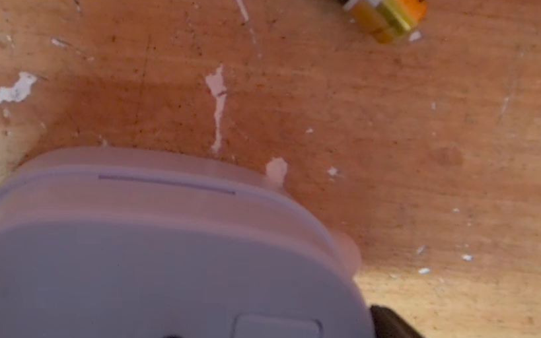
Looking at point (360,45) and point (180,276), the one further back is point (360,45).
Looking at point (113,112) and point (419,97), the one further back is point (419,97).
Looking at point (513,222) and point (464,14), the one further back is point (513,222).
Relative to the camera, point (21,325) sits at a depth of 7.2 cm.
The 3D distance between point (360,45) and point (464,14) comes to 2.8 cm.
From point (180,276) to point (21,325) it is 2.8 cm.
